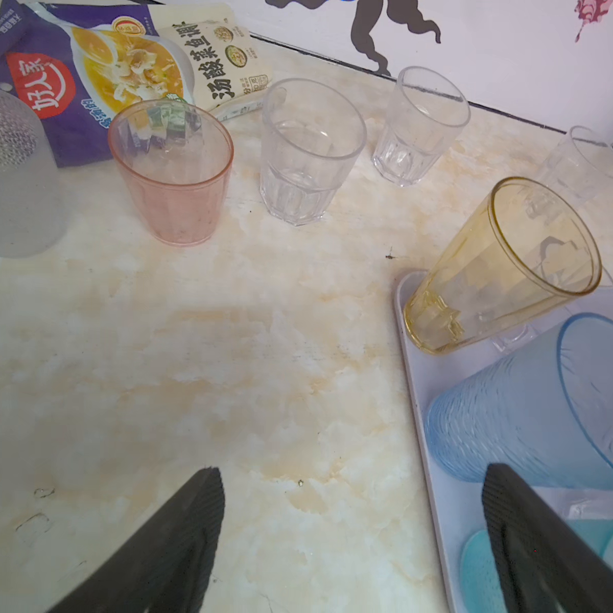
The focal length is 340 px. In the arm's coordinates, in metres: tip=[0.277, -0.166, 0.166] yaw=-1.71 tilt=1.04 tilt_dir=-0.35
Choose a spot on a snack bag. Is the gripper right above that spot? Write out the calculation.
Snack bag: at (81, 60)
Going straight down, the gripper lands at: (268, 503)
Gap right in the image ≈ -0.206 m
Gap up in the image ≈ 0.323 m
Image right, in the arm's axes = (cos(yaw), sin(yaw)) = (cos(-1.71), sin(-1.71)) = (-0.139, -0.990)
Image up, in the arm's axes = (-sin(yaw), cos(yaw)) = (0.990, -0.139)
Move = gap right · image right + gap up · image up = -0.206 · (-0.139, -0.990) + 0.323 · (0.990, -0.139) = (0.348, 0.159) m
New position = tip + move = (0.277, -0.166) + (0.348, 0.159) = (0.625, -0.007) m
Length of the move = √(0.348² + 0.159²) = 0.383 m
Lined up (within 0.02 m)? 0.383 ≥ 0.02, so no
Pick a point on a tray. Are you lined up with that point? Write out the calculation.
Tray: at (435, 373)
Going straight down, the gripper lands at: (268, 503)
Gap right in the image ≈ 0.135 m
Gap up in the image ≈ 0.093 m
Image right, in the arm's axes = (cos(yaw), sin(yaw)) = (cos(-1.71), sin(-1.71)) = (-0.139, -0.990)
Image up, in the arm's axes = (-sin(yaw), cos(yaw)) = (0.990, -0.139)
Move = gap right · image right + gap up · image up = 0.135 · (-0.139, -0.990) + 0.093 · (0.990, -0.139) = (0.073, -0.147) m
New position = tip + move = (0.277, -0.166) + (0.073, -0.147) = (0.350, -0.313) m
Length of the move = √(0.073² + (-0.147)²) = 0.164 m
Lined up (within 0.02 m)? 0.164 ≥ 0.02, so no
